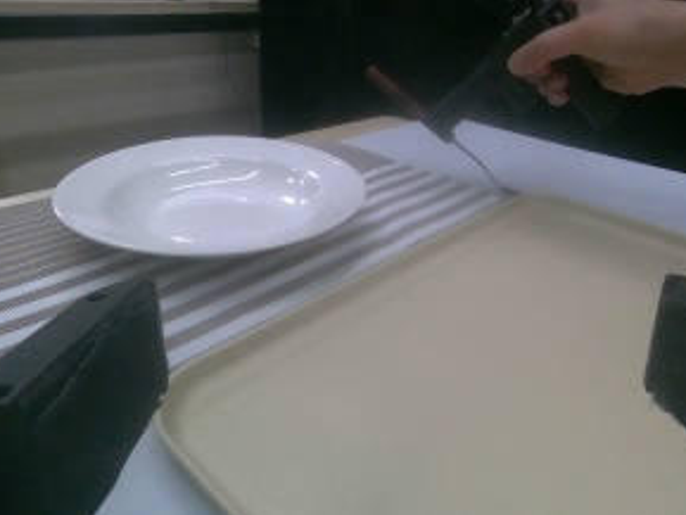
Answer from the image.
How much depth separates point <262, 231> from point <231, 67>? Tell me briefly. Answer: 1382mm more distance.
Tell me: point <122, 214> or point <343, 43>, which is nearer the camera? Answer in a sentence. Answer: Point <122, 214> is closest.
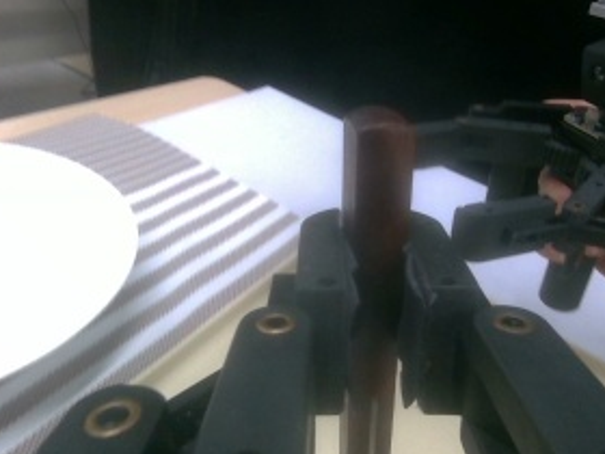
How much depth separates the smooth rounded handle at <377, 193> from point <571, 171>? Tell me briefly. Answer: 149mm more distance.
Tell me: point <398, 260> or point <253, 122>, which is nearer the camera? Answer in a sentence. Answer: Point <398, 260> is closest.
